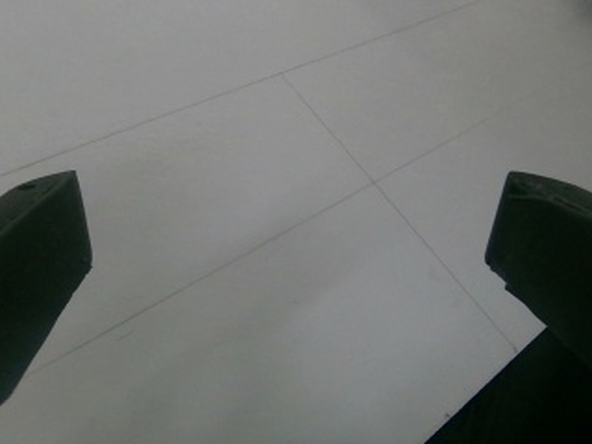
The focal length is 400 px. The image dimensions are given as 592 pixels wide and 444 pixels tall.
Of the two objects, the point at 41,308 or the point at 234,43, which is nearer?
the point at 41,308

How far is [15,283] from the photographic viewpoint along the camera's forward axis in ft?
0.198

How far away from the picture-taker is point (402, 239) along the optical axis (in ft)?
0.700

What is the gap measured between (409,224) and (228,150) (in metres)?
0.105

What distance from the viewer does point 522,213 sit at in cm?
8.0

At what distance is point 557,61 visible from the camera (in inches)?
12.65

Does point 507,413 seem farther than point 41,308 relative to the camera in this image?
Yes

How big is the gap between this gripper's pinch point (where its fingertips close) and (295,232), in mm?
93

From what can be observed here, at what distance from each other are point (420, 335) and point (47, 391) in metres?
0.158

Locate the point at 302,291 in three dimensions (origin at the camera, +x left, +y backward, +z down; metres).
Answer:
(-0.002, -0.187, 0.032)

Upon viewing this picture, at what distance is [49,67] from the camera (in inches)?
8.41

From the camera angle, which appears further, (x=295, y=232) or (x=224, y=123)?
(x=224, y=123)

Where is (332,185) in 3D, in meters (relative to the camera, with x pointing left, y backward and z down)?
(-0.019, -0.219, -0.019)

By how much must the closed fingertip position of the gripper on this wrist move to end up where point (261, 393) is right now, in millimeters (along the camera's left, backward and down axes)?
(10, -54, 74)

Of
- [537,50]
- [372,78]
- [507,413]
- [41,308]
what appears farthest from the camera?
[537,50]

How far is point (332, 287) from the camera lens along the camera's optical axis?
0.191 m

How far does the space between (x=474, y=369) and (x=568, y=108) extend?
0.697ft

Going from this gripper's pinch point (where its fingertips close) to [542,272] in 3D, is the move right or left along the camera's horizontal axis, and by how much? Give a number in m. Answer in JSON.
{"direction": "right", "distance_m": 0.050}

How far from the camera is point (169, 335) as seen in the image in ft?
0.535

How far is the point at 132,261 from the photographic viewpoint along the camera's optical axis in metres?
0.174

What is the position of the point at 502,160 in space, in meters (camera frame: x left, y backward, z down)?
(-0.126, -0.258, -0.038)

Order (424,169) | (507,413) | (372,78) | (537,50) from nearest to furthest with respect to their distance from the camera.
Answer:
(507,413) → (424,169) → (372,78) → (537,50)

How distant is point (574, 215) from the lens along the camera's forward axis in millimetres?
70

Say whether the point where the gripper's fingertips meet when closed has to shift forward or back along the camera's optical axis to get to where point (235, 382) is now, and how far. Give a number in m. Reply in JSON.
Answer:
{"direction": "forward", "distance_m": 0.053}

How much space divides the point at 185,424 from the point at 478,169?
211 mm

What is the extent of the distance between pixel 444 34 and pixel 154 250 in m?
0.266
